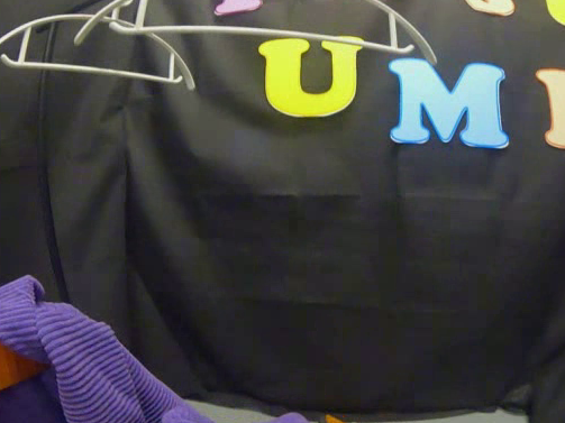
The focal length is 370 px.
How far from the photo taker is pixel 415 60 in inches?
36.98

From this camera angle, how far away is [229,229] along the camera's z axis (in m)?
1.119

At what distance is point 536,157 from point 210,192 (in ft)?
3.304

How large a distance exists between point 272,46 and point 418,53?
0.445m

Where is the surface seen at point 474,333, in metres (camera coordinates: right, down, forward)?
(0.642, 0.450, 1.019)

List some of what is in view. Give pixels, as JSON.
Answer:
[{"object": "purple garment", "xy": [94, 393]}]

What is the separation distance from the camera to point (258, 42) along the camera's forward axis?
1.050 m

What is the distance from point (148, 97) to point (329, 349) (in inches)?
45.46

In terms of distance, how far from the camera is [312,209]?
106.3 centimetres

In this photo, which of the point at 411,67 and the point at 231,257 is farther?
the point at 231,257

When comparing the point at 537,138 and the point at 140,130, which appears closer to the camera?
the point at 537,138

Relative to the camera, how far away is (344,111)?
1.007m

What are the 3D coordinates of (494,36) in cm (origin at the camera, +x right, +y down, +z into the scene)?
(63.2, -64.9, 85.9)

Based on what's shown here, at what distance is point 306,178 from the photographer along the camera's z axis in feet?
3.457

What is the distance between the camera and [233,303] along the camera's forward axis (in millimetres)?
1154

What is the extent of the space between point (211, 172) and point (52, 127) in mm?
543

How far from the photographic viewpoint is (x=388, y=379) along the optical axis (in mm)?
1118
